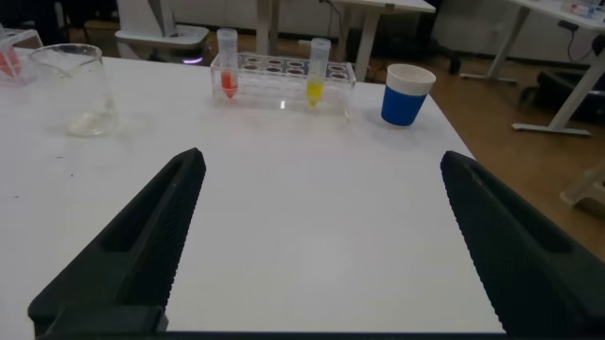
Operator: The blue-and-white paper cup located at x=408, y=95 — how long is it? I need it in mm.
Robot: 106mm
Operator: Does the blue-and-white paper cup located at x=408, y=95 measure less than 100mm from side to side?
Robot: yes
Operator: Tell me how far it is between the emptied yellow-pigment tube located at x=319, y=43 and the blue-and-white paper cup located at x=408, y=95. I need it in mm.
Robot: 166mm
